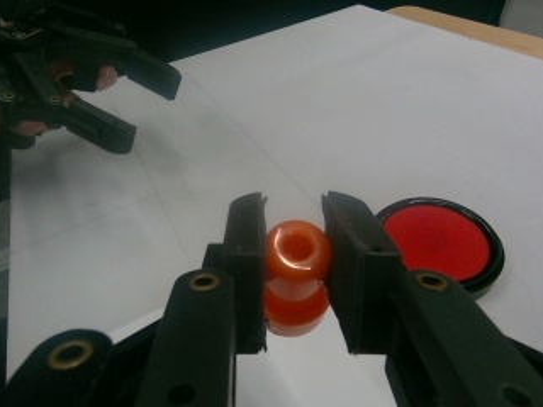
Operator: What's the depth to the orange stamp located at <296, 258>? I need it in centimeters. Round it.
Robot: It's about 9 centimeters away.
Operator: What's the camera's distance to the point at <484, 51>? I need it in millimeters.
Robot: Around 392 millimeters.
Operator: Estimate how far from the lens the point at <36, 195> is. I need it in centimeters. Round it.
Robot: Roughly 29 centimeters from the viewpoint.
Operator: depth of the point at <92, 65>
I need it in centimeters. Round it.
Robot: Roughly 26 centimeters from the viewpoint.
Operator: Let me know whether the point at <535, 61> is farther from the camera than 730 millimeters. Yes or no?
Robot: no
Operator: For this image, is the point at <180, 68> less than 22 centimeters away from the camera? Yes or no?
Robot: no
